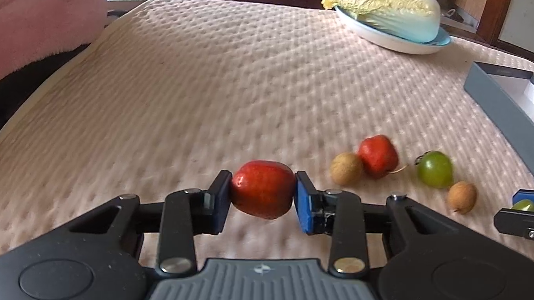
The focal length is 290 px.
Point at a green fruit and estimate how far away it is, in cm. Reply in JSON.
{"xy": [435, 172], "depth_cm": 19.1}
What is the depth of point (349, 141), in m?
0.239
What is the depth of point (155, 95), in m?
0.263
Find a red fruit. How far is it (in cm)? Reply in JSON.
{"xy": [263, 186], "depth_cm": 13.2}
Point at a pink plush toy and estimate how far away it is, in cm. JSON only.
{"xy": [40, 6], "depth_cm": 22.8}
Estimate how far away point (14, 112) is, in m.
0.218
